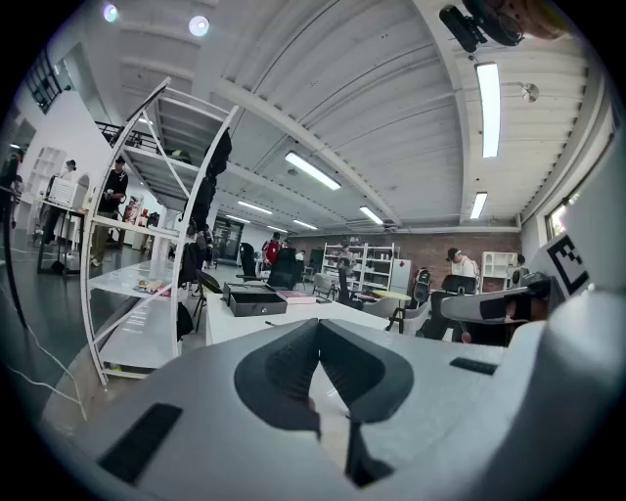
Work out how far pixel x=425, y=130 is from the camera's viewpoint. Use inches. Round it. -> Around 53 in.
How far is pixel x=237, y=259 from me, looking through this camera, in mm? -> Around 4212 mm.
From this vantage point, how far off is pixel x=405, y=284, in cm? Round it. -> Around 379 cm.
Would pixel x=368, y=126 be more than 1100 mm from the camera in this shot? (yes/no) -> Yes.
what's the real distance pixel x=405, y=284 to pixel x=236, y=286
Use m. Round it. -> Around 4.40 m.
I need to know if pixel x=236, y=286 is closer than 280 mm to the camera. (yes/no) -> No.
